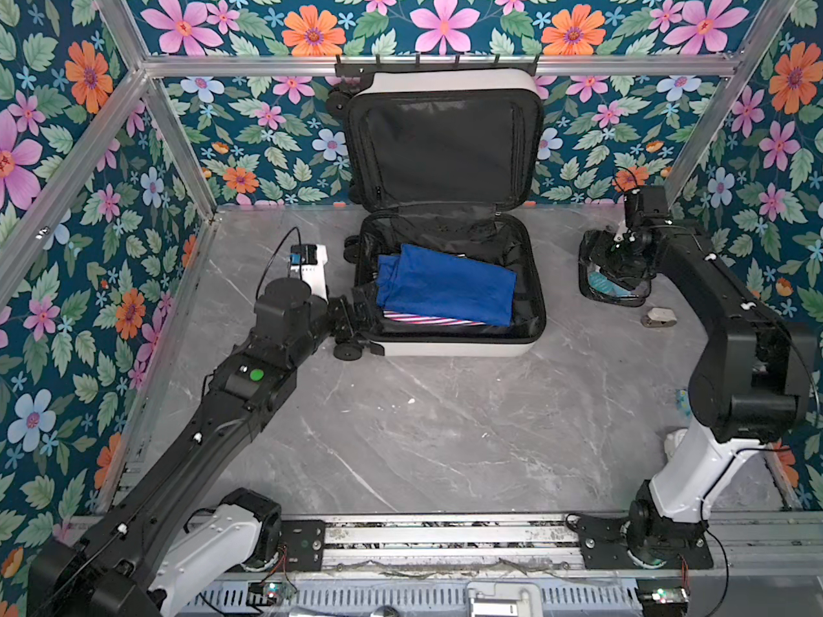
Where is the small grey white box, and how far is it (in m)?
(655, 317), 0.983 m
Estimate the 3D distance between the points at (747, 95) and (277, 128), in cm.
98.9
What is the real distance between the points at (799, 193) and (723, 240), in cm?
20.8
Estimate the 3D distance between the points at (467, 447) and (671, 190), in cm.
82.1
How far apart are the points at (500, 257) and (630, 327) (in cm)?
31.2
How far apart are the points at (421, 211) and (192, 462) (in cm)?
70.9
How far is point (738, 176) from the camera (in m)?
0.982
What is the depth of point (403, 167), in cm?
100.3
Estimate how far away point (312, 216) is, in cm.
121.1
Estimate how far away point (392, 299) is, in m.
0.951
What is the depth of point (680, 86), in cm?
100.4
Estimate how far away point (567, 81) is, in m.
0.993
